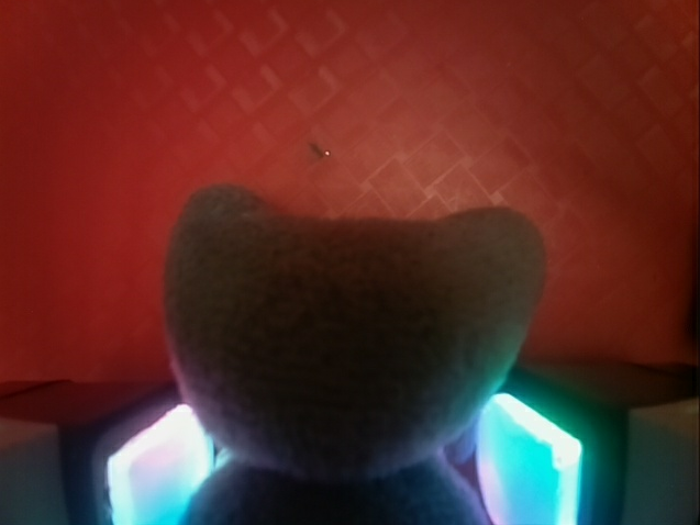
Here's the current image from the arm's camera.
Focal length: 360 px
Q1. What distance is the point at 90,183 from the camera at?
A1. approx. 7.8 cm

Q2. Work out how far the point at 282,85 is from the camera's viewpoint.
A2. approx. 7.2 cm

Q3. Next, the distance between the point at 44,163 and the point at 354,132.
A3. approx. 7.4 cm

Q4. Depth to the point at 201,182, please.
A4. approx. 7.5 cm

Q5. What's the distance to the point at 44,163 from the camera position?
A5. approx. 7.9 cm

Q6. Are the camera and the point at 676,247 separated by more than 3 cm? True or false?
A6. true

Q7. Guess how far the point at 354,132 is from the lens.
A7. approx. 7.1 cm

